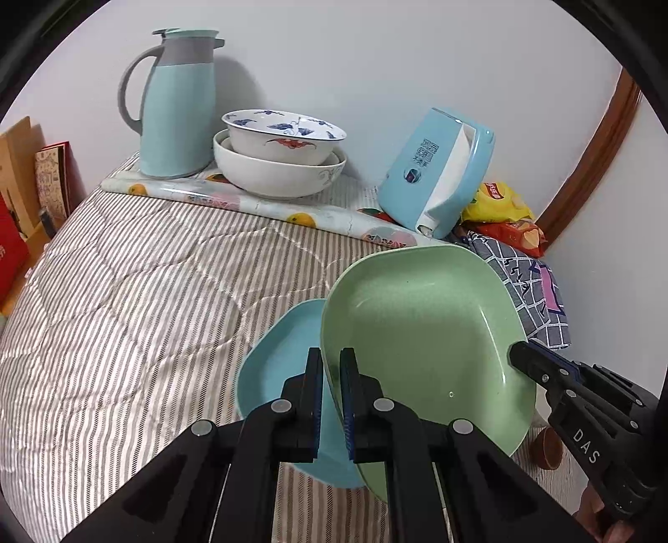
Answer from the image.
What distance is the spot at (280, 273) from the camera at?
0.277 meters.

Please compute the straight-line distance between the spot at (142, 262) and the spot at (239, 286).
0.121 meters.

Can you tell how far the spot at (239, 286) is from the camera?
0.252 meters.

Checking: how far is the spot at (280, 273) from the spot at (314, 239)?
0.075 meters.

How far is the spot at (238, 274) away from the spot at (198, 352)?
0.096 meters.

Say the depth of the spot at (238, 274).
0.261 meters.

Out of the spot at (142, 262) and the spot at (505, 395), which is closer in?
The spot at (505, 395).

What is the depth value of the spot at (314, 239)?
0.325 meters.

